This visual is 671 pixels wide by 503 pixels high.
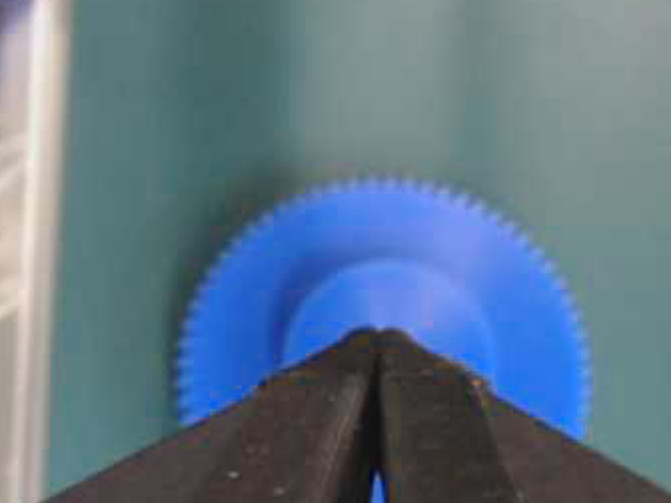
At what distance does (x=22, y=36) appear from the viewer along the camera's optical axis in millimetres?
354

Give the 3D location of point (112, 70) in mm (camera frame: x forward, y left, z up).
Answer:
(362, 62, 50)

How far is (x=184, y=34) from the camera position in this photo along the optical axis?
1.200ft

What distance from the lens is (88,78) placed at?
1.184 feet

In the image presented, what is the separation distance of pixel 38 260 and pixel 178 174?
0.045 meters

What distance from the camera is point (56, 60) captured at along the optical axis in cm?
35.9

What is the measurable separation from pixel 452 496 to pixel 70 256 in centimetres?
25.3

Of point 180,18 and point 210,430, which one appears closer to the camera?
point 210,430

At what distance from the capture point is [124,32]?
0.364m

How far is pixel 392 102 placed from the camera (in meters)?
0.364

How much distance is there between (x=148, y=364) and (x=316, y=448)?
0.224 m

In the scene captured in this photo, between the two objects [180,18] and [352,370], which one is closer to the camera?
[352,370]

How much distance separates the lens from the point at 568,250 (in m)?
0.350

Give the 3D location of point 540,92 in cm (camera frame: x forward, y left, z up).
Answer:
(36.4, -5.9, 4.5)

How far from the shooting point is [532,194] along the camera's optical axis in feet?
1.164

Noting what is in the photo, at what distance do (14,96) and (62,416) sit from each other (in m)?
0.088

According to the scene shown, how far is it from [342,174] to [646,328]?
0.094m

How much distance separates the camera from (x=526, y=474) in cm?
10.8

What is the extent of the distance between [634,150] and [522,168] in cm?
3.2

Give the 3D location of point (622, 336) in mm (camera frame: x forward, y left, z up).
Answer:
(342, -78, -23)

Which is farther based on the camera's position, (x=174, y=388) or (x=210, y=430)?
(x=174, y=388)
